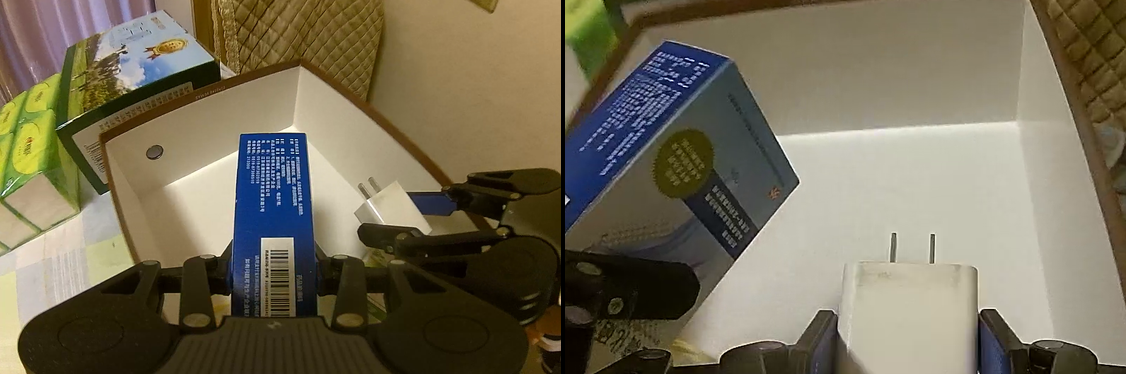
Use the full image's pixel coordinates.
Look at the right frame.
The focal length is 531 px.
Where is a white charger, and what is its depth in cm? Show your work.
Pixel: (906, 345)
Endpoints: (839, 332), (976, 340)
Span in the image = √((976 - 839)² + (340 - 332)²) = 137 px
Actual span ≈ 3.4 cm
Distance = focal length · actual span / span in the image = 531 · 3.4 / 137 = 13.2 cm
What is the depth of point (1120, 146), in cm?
54.3
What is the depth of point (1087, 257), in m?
0.207
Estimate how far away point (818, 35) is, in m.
0.313
